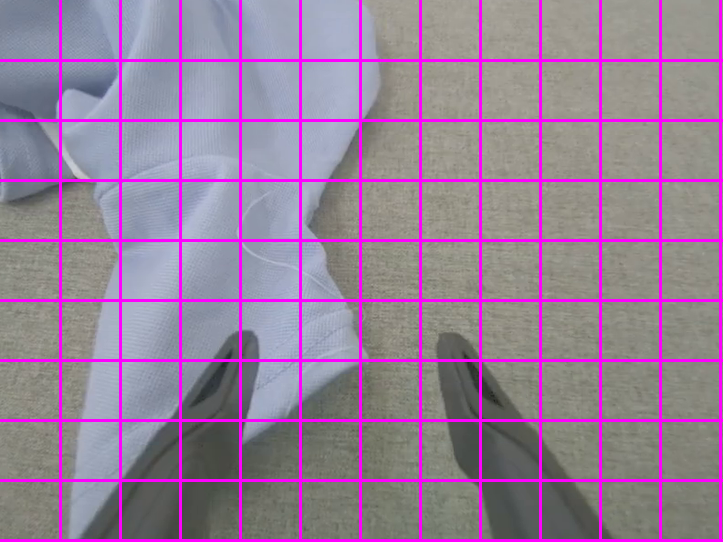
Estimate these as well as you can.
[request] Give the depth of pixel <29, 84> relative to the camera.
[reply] 17.2 cm
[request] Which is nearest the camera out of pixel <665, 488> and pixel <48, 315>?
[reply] pixel <665, 488>
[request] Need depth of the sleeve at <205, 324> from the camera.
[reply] 14.2 cm
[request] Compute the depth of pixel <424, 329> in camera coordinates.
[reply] 16.0 cm
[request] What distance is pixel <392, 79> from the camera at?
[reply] 23.9 cm
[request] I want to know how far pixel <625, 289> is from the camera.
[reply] 17.1 cm
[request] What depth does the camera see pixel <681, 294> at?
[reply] 17.1 cm
